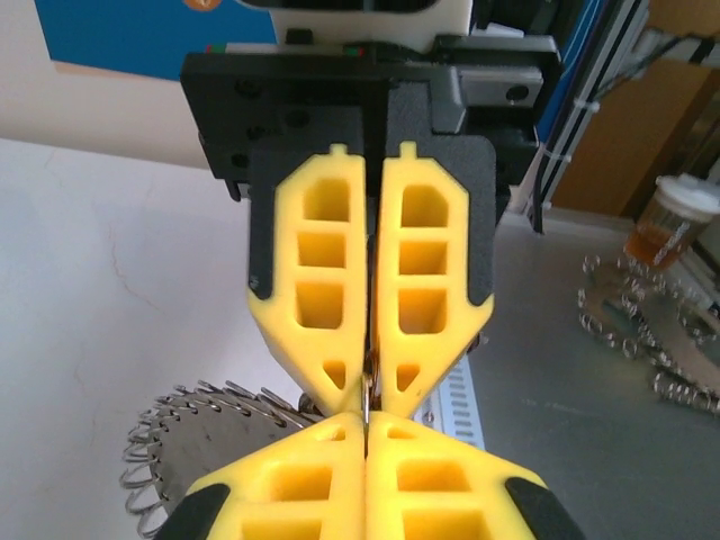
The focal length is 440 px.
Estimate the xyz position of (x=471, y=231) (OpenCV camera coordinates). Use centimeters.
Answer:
(2.5, -0.9, 10.0)

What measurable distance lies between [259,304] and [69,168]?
72.8cm

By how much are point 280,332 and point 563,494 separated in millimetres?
414

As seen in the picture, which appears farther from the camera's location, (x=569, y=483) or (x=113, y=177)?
(x=113, y=177)

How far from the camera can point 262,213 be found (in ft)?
0.327

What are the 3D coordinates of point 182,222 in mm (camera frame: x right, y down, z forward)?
(-247, -65, 612)

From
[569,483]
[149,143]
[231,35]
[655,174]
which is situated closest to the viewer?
[569,483]

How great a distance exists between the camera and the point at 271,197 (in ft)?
0.329

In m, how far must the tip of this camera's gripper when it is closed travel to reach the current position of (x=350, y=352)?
0.018

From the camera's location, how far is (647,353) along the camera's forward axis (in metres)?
0.547

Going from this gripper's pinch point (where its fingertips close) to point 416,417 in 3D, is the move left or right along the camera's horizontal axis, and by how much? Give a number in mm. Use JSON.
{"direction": "right", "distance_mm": 54}

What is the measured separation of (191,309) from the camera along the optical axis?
49.6 centimetres

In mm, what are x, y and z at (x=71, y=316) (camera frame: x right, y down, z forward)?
(-306, 50, 463)

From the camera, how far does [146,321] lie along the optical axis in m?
0.474

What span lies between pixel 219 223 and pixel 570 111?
54.1 centimetres

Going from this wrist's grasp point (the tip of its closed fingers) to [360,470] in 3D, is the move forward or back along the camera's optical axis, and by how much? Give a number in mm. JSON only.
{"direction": "back", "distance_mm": 25}

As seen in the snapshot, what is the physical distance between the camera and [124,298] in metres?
0.493

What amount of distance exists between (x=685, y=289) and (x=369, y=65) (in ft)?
2.493

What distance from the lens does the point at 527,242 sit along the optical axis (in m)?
0.710

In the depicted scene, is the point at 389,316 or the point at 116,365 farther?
the point at 116,365

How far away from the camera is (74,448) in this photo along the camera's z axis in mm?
363

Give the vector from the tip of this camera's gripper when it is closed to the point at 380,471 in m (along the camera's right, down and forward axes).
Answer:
(0.002, -0.004, -0.026)

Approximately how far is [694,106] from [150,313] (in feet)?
3.413

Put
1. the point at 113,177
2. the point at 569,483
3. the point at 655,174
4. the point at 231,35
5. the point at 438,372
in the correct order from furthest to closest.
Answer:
the point at 655,174 → the point at 113,177 → the point at 231,35 → the point at 569,483 → the point at 438,372

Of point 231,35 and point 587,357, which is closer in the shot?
point 587,357

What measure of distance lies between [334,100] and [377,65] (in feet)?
0.045

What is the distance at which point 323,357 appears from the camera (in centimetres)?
9.4
